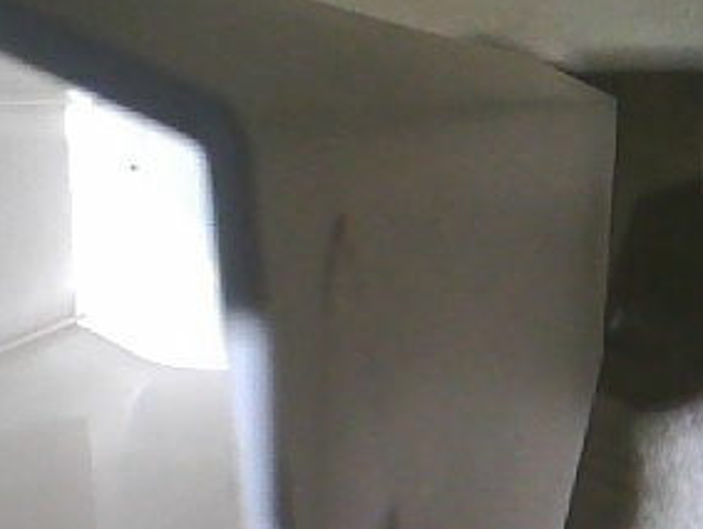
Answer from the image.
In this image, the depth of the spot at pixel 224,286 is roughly 7.3 cm.
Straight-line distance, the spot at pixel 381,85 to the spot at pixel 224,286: 4.4 cm.
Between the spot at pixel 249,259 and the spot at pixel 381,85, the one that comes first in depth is the spot at pixel 249,259.
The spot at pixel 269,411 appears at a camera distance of 7.5 cm.
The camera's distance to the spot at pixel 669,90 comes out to 79.7 cm.
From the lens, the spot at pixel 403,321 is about 11.2 cm away.
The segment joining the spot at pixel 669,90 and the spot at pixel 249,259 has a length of 76.2 cm.
